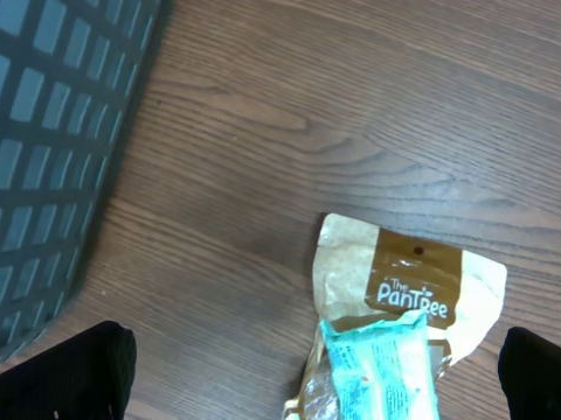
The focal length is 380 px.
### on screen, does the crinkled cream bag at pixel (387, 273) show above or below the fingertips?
above

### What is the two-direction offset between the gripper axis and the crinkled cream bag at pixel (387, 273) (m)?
right by 0.056 metres and down by 0.094 metres

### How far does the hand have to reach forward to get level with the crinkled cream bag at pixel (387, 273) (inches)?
6.4 inches

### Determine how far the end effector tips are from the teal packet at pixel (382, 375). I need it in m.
0.196 metres

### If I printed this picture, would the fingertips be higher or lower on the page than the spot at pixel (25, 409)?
higher

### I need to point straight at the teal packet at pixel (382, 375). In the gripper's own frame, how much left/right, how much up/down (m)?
right by 0.050 metres and down by 0.149 metres

